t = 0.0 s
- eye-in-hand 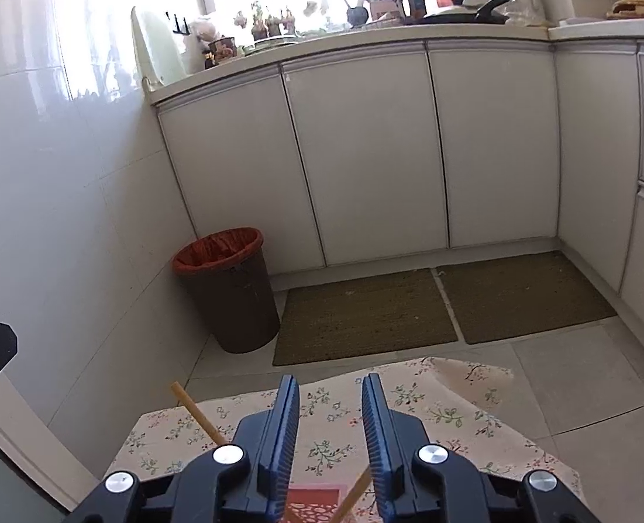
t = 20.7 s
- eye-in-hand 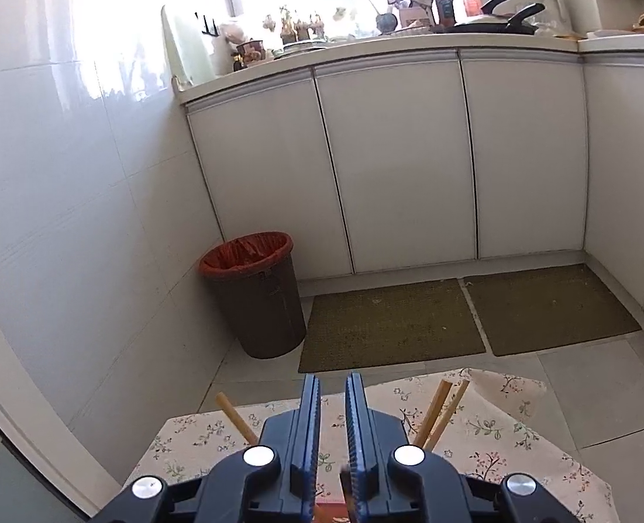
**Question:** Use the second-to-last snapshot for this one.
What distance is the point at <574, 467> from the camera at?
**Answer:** Roughly 46.3 cm.

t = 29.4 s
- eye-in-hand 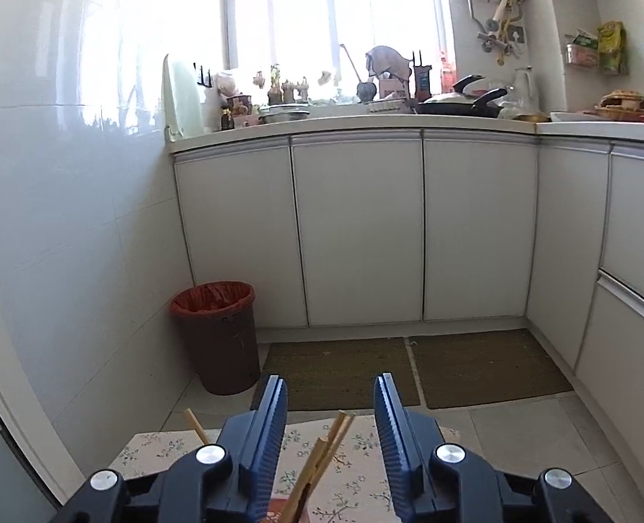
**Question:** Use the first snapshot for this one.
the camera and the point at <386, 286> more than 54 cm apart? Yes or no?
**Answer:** Yes.

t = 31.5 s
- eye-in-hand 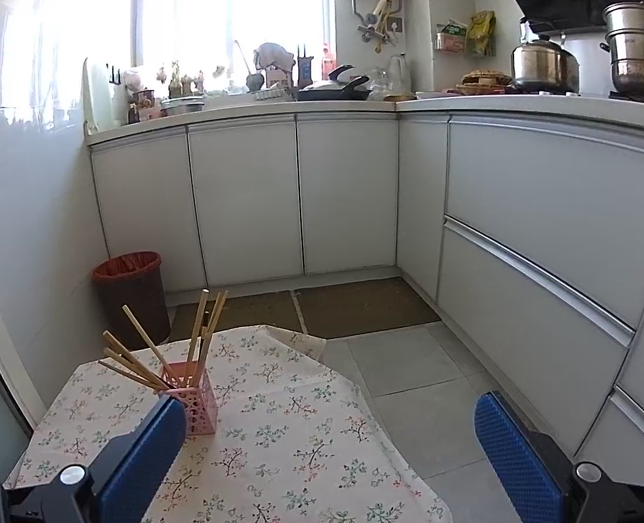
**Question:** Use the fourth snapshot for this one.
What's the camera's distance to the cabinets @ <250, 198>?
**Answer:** 133.3 cm from the camera.

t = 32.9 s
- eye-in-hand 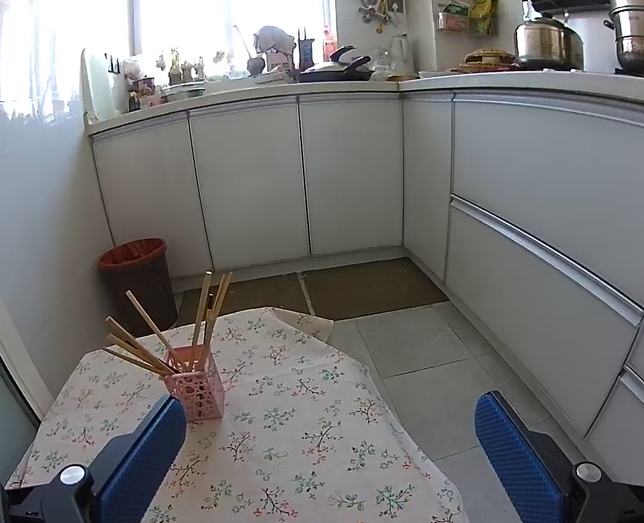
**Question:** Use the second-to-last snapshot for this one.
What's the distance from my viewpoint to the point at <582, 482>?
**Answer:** 5.5 cm from the camera.

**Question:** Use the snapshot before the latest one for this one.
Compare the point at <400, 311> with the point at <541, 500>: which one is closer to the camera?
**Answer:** Looks like the point at <541, 500>.

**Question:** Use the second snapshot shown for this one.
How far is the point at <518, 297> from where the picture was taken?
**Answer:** 98.2 cm, roughly.

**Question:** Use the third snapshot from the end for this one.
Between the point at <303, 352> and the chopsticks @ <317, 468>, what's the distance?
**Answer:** It comes to 95.0 cm.

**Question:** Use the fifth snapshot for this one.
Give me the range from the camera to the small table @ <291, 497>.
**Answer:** The small table @ <291, 497> sits about 37.7 cm away.

